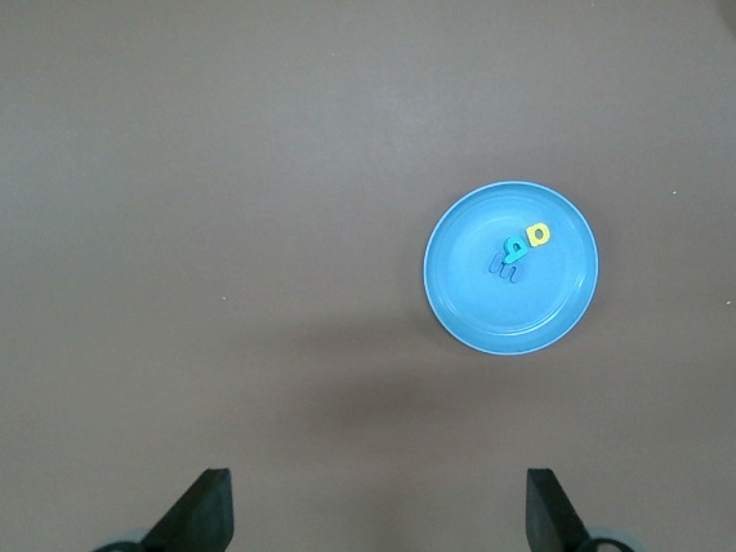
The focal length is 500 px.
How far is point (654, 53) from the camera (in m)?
0.55
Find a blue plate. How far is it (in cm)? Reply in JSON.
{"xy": [502, 310], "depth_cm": 58.5}
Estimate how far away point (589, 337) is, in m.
0.60
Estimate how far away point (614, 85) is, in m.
0.55
